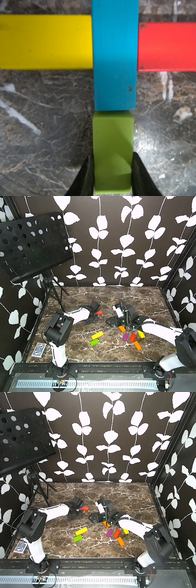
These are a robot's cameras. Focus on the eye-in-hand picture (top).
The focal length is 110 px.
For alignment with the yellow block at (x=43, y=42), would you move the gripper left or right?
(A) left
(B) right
A

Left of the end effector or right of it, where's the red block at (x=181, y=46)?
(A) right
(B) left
A

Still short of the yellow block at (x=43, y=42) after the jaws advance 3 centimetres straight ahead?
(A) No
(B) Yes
A

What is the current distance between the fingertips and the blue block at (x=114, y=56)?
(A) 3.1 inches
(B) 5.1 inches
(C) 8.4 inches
A

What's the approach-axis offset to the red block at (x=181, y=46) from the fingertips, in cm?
1.6 centimetres

